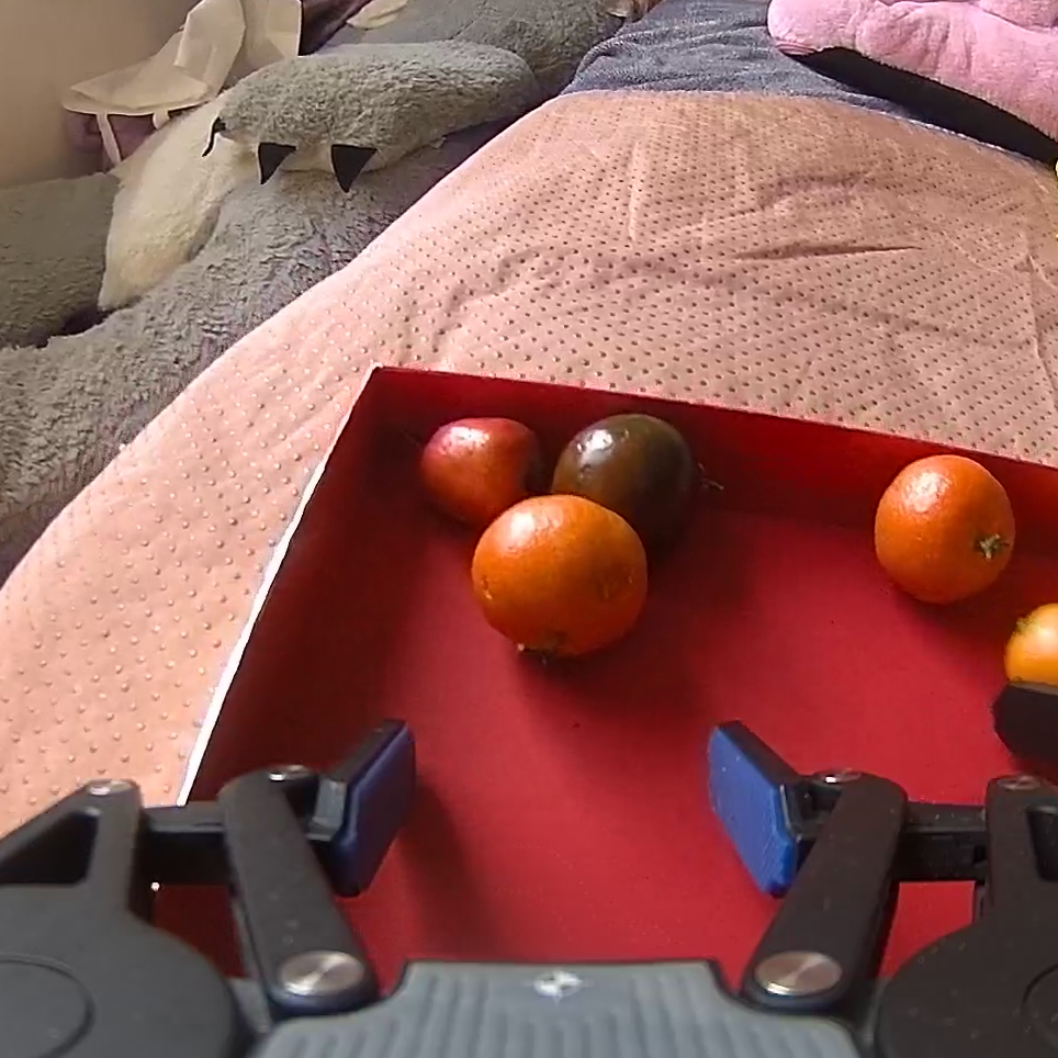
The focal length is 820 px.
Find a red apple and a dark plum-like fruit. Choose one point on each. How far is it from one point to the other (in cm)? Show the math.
Red apple: at (479, 466), depth ≈ 20.3 cm
Dark plum-like fruit: at (623, 472), depth ≈ 19.7 cm
Difference across the image ≈ 3.6 cm
Depth difference = 20.3 - 19.7 = 0.6 cm
Distance = sqrt(difference across the image^2 + depth difference^2) = sqrt(3.6^2 + 0.6^2) = 3.6 cm
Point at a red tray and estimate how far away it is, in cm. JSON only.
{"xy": [286, 623], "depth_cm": 16.8}
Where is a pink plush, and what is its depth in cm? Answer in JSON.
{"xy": [978, 31], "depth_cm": 45.6}
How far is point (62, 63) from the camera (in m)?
0.845
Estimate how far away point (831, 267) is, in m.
0.338
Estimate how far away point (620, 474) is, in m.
0.197
